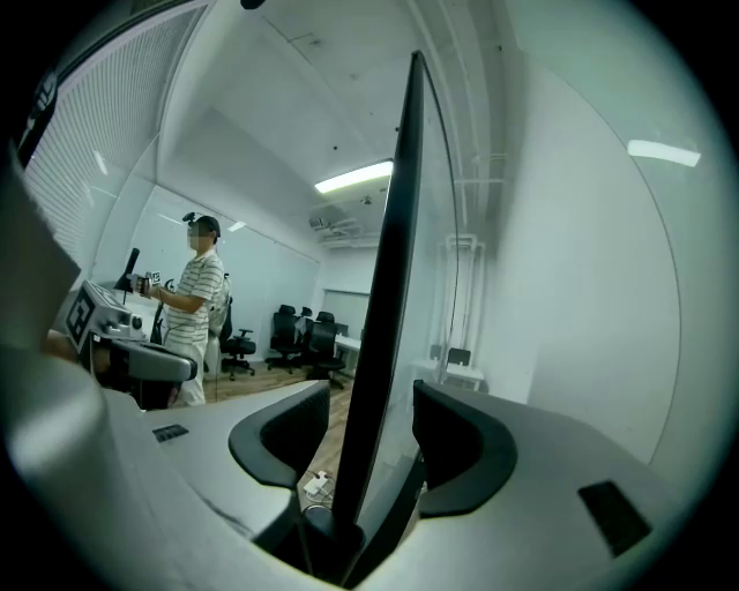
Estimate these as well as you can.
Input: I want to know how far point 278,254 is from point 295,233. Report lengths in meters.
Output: ~0.62 m
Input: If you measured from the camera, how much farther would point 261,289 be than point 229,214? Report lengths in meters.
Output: ~0.68 m
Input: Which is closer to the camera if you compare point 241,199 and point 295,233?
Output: Point 241,199
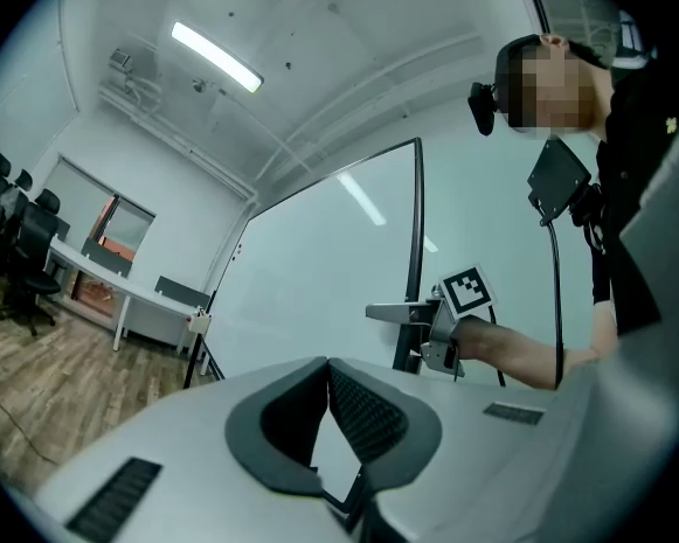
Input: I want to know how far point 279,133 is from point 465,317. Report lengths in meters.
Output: ~3.18 m
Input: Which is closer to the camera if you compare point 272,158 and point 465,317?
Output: Point 465,317
